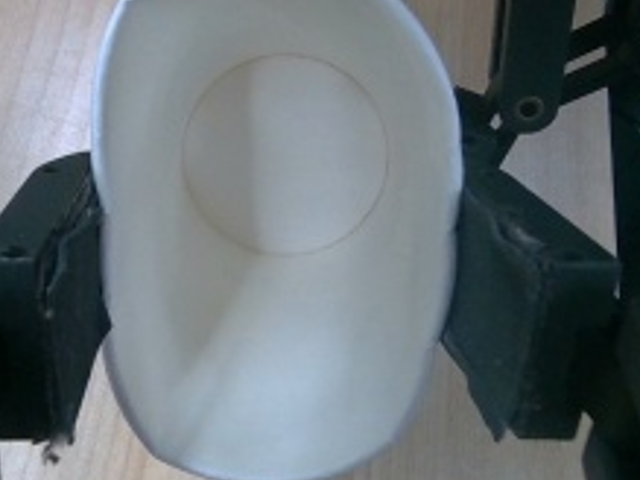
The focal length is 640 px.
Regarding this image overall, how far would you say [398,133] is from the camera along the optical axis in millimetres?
104

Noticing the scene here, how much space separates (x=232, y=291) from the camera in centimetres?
11.7

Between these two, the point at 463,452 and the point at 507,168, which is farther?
the point at 507,168

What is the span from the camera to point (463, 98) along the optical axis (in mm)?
124

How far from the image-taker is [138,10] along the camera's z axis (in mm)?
81

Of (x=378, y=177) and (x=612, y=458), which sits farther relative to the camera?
(x=378, y=177)

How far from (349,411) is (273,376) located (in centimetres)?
1.3

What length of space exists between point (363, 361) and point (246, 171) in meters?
0.04

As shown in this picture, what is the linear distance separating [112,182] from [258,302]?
37 millimetres

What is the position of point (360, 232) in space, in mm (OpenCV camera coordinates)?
(7, -1, 118)

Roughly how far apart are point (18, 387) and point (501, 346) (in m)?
0.06

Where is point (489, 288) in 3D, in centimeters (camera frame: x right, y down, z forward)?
(2.2, 0.6, 8.9)

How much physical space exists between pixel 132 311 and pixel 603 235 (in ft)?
0.66

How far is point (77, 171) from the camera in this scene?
9.3 cm

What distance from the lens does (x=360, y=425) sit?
99 millimetres

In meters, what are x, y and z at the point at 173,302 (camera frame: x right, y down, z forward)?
(-0.025, 0.011, 0.105)

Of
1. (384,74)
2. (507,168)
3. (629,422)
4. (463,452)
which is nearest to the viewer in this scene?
(629,422)

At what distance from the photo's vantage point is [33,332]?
0.237 ft

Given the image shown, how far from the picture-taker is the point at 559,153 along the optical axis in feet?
0.85

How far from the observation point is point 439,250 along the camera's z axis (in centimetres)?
9.8

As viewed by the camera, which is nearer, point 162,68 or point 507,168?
point 162,68

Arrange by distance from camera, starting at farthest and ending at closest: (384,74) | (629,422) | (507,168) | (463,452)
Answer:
(507,168)
(463,452)
(384,74)
(629,422)

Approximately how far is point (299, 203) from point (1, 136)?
0.519ft
